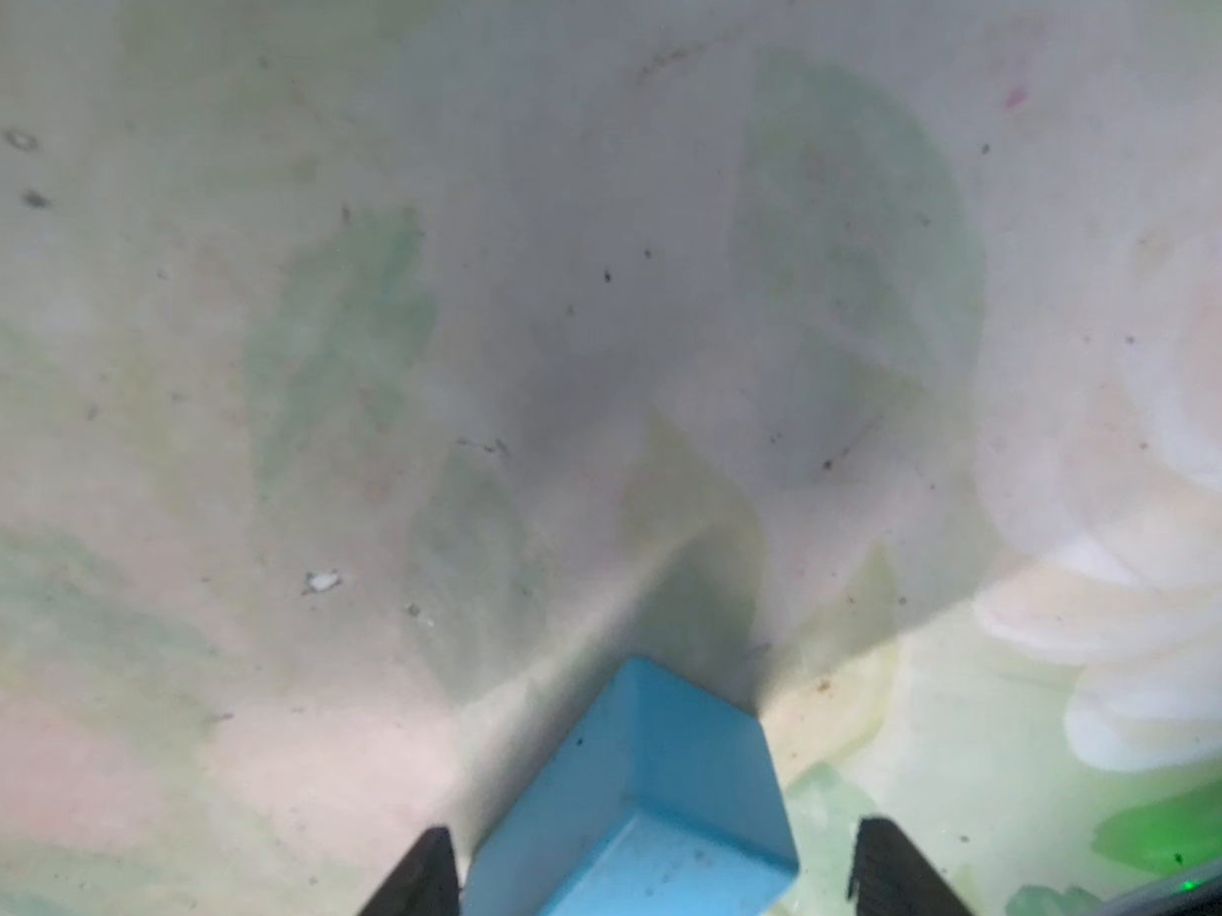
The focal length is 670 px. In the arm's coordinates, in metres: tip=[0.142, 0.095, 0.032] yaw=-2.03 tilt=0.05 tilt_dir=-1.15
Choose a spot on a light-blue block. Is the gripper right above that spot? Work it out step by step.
Light-blue block: at (620, 881)
Going straight down, the gripper lands at: (641, 840)
Offset right in the image ≈ -0.004 m
Offset up in the image ≈ 0.000 m
Image right, in the arm's axes = (cos(yaw), sin(yaw)) = (cos(-2.03), sin(-2.03)) = (-0.443, -0.896)
Image up, in the arm's axes = (-sin(yaw), cos(yaw)) = (0.896, -0.443)
Move = offset right × image right + offset up × image up = -0.004 × (-0.443, -0.896) + 0.000 × (0.896, -0.443) = (0.002, 0.004) m
New position = tip + move = (0.142, 0.095) + (0.002, 0.004) = (0.144, 0.099) m
Distance to move = √(0.002² + 0.004²) = 0.004 m
Lined up (within 0.02 m)? 0.004 < 0.02, so yes
